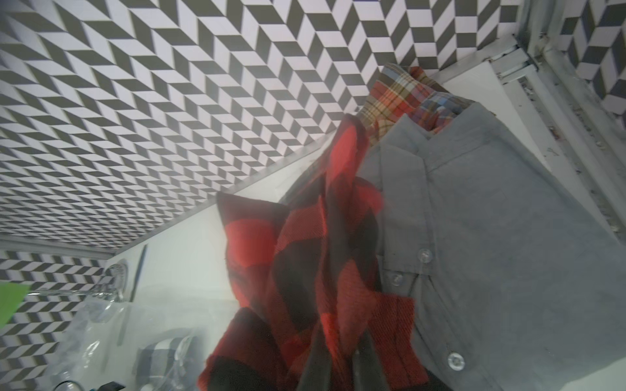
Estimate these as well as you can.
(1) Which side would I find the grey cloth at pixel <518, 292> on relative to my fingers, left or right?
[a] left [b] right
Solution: b
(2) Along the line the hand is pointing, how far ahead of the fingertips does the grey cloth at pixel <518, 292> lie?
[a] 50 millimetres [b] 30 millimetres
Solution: a
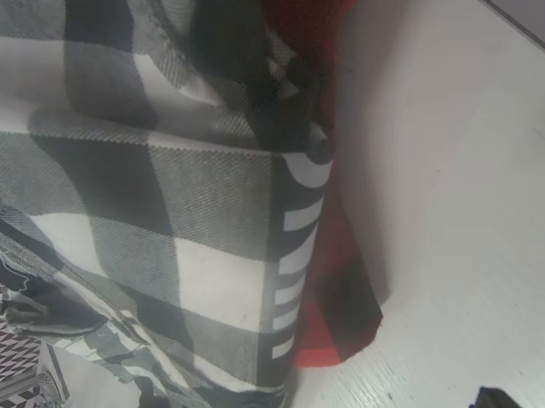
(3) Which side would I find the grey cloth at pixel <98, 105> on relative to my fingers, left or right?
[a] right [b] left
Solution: b
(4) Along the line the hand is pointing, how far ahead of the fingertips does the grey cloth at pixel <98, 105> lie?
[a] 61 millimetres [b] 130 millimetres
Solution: a
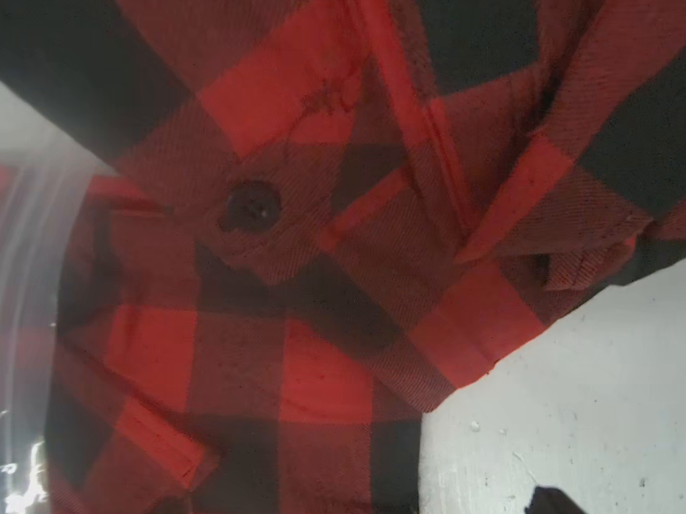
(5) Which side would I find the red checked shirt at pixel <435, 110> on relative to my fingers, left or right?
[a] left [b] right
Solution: b
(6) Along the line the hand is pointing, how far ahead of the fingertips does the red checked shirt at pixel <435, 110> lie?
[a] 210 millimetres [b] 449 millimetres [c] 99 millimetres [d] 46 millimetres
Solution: d
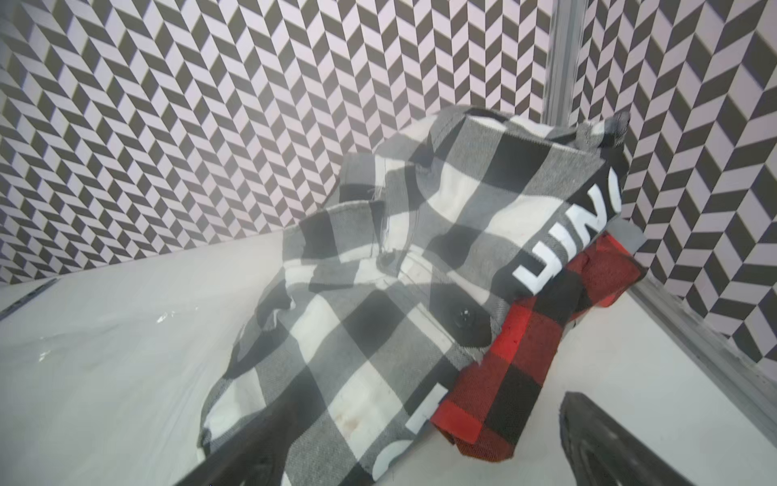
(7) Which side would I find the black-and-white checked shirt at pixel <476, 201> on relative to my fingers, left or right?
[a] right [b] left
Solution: a
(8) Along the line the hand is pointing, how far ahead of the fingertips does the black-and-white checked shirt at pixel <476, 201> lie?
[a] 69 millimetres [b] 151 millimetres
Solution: b
